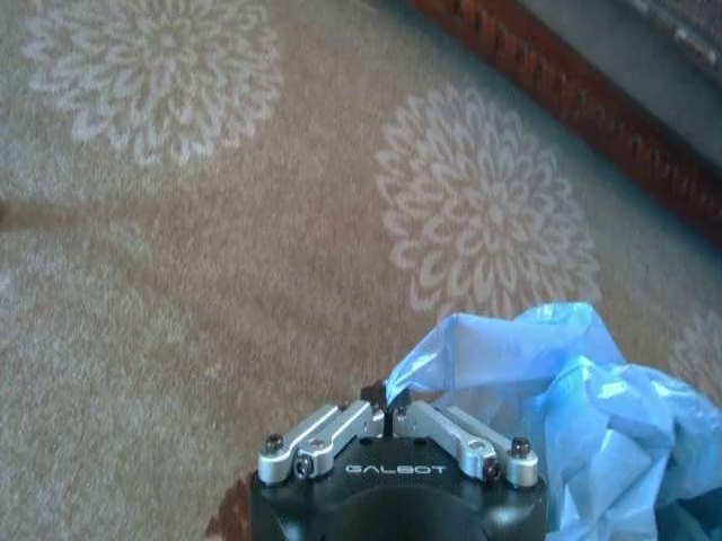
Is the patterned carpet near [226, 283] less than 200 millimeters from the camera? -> No
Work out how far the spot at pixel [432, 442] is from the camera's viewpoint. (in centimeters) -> 13.7 centimeters
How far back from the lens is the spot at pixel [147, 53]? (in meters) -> 0.512 meters
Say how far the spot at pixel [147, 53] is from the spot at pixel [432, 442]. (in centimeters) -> 57.4 centimeters
